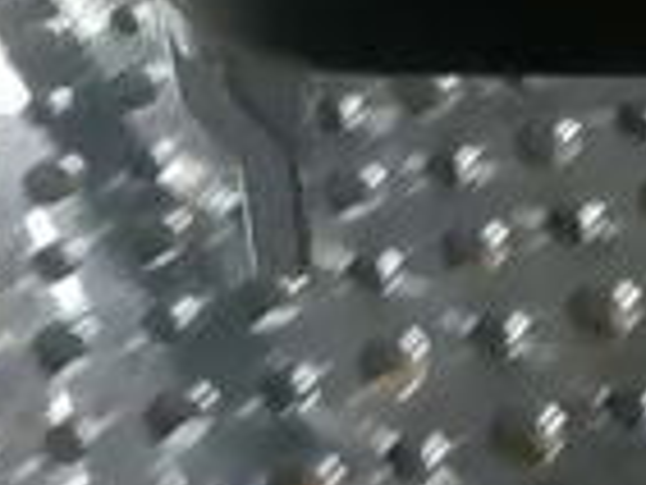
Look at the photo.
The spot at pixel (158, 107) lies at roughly 211 mm from the camera.
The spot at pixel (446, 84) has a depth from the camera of 203 mm.
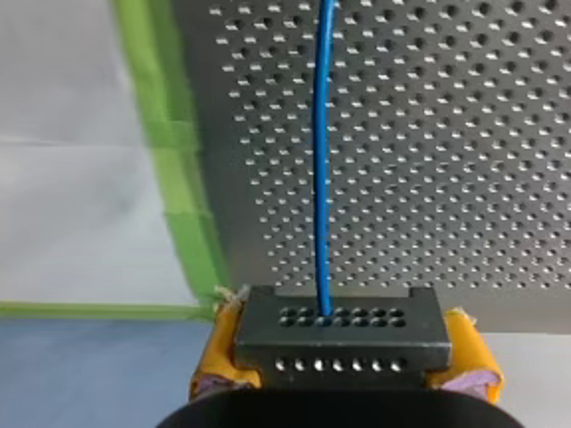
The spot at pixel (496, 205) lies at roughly 451 mm from the camera.
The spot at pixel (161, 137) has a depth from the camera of 470 mm.
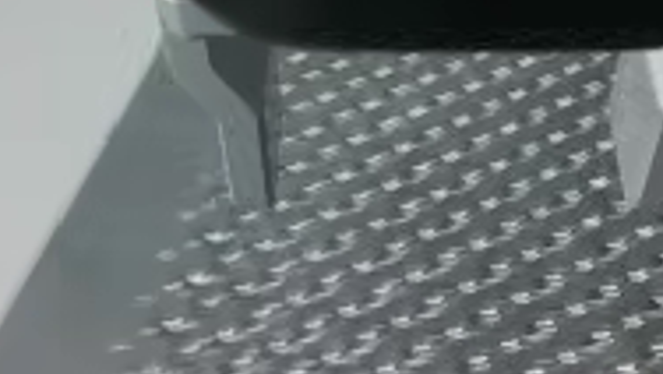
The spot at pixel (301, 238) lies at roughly 418 mm from the camera.
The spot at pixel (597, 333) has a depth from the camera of 381 mm.
